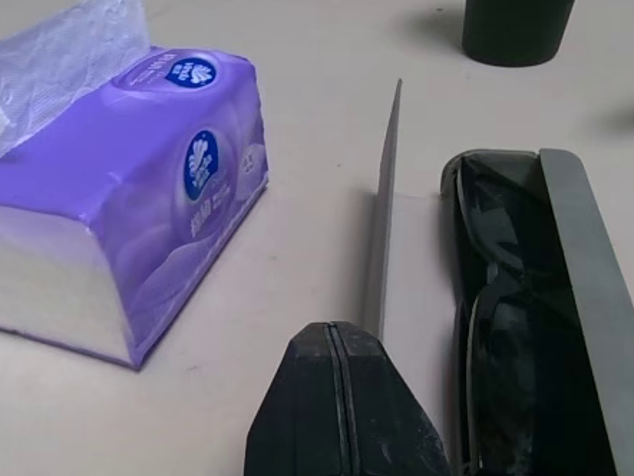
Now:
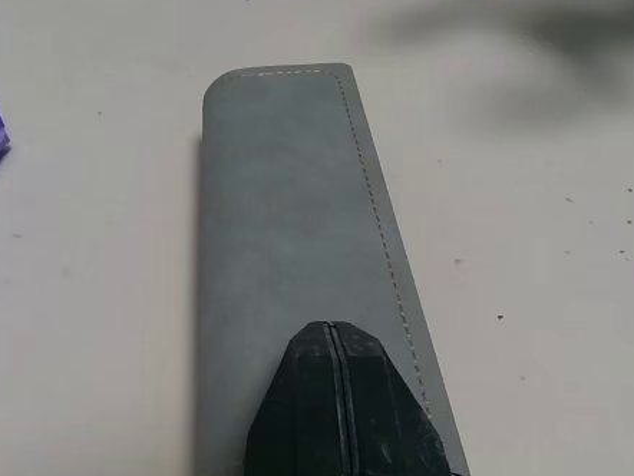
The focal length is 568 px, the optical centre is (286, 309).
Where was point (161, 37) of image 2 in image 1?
[391, 107]
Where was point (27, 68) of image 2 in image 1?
[280, 125]
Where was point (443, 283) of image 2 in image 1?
out of view
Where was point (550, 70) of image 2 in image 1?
out of view
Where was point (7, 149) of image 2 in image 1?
[265, 189]
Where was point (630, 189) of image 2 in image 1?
out of view
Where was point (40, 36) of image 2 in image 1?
[289, 101]
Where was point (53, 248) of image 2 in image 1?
[304, 271]
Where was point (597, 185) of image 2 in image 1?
out of view
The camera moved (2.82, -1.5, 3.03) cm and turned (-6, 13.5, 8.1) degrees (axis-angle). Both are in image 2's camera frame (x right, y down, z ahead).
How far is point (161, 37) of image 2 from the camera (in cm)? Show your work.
Same point in image 1: (391, 107)
Lens distortion: small
Without the rotation = (391, 107) rotated by (6, -13.5, -8.1) degrees = (223, 36)
Parallax in x = 223 - 161 = 62 px
Pixels from centre = 223 - 286 = -63 px
Depth = (focal length * move right - pixels from centre * move ahead) / parallax = (568 * 2.82 - (-63) * 3.03) / 62 = (1601.76 - (-190.89)) / 62 = 1792.65 / 62 = 28.9 cm
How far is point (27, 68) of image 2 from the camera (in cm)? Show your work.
Same point in image 1: (280, 125)
Lens distortion: small
Without the rotation = (280, 125) rotated by (6, -13.5, -8.1) degrees = (108, 61)
Parallax in x = 108 - 27 = 81 px
Pixels from centre = 108 - 286 = -178 px
Depth = (focal length * move right - pixels from centre * move ahead) / parallax = (568 * 2.82 - (-178) * 3.03) / 81 = (1601.76 - (-539.34)) / 81 = 2141.1 / 81 = 26.4 cm
